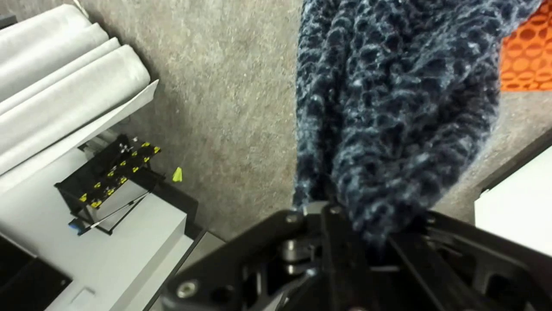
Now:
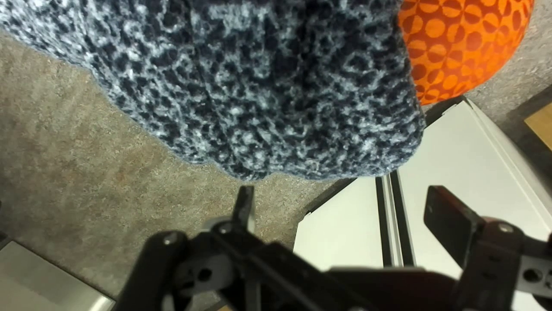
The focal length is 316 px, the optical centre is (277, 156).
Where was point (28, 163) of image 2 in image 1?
[216, 170]
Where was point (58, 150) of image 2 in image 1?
[237, 156]
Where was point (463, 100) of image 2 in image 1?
out of view
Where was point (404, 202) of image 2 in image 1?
out of view
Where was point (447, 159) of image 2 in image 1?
out of view
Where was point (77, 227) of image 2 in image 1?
[254, 218]
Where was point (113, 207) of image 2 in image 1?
[282, 199]
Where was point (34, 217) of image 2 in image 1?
[221, 212]
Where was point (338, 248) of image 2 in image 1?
[540, 222]
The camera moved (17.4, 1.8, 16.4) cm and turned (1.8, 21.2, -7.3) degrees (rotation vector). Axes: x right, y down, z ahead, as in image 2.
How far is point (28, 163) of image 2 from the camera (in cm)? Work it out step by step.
In image 1: (216, 170)
Lens distortion: small
Without the rotation = (216, 170) rotated by (-1.8, -21.2, 7.3) degrees = (76, 166)
Shift in x = 76 - 28 = 48 px
Pixels from centre = 76 - 277 = -201 px
Depth = (focal length · move right - pixels from centre · move ahead) / shift = (316 · 17.4 - (-201) · 16.4) / 48 = (5498.4 - (-3296.4)) / 48 = 8794.8 / 48 = 183.2 cm
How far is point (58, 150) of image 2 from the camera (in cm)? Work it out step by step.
In image 1: (237, 156)
Lens distortion: small
Without the rotation = (237, 156) rotated by (-1.8, -21.2, 7.3) degrees = (106, 153)
Shift in x = 106 - 58 = 48 px
Pixels from centre = 106 - 277 = -171 px
Depth = (focal length · move right - pixels from centre · move ahead) / shift = (316 · 17.4 - (-171) · 16.4) / 48 = (5498.4 - (-2804.4)) / 48 = 8302.8 / 48 = 173.0 cm
